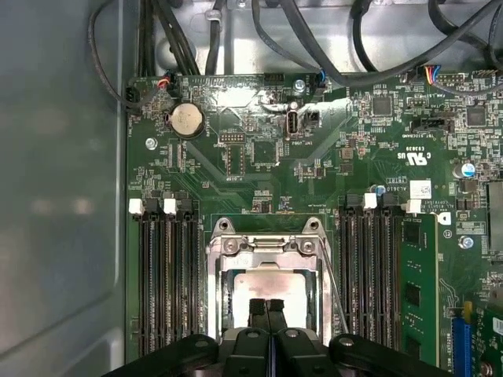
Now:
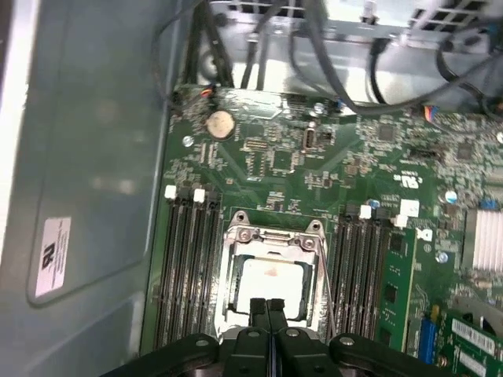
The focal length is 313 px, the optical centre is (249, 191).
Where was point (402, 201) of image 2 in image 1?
[411, 182]
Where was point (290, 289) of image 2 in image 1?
[293, 303]
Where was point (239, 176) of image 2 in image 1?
[216, 177]
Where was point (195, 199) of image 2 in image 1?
[166, 211]
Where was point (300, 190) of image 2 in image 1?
[290, 185]
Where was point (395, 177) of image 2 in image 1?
[399, 155]
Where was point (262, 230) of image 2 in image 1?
[250, 238]
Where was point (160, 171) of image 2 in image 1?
[123, 183]
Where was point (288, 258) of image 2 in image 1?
[285, 266]
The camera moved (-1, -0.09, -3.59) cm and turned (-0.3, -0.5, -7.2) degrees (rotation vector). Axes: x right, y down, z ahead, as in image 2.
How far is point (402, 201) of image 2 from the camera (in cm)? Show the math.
Match in image 1: (411, 182)
Lens distortion: small
Without the rotation = (411, 182) rotated by (0.3, 0.5, 7.2) degrees = (414, 201)
Parallax in x = 414 - 402 = 12 px
Pixels from centre = 414 - 249 = 165 px
Depth = (focal length * move right - pixels from centre * move ahead) / parallax = (313 * (-1) - 165 * (-3.59)) / 12 = (-313 - (-592.35)) / 12 = 279.35 / 12 = 23.3 cm
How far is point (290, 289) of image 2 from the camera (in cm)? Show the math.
Match in image 1: (293, 303)
Lens distortion: small
Without the rotation = (293, 303) rotated by (0.3, 0.5, 7.2) degrees = (281, 306)
Parallax in y = 306 - 289 = 17 px
Pixels from centre = 306 - 191 = 115 px
Depth = (focal length * move down - pixels from centre * move ahead) / parallax = (313 * (-0.09) - 115 * (-3.59)) / 17 = (-28.17 - (-412.85)) / 17 = 384.68 / 17 = 22.6 cm
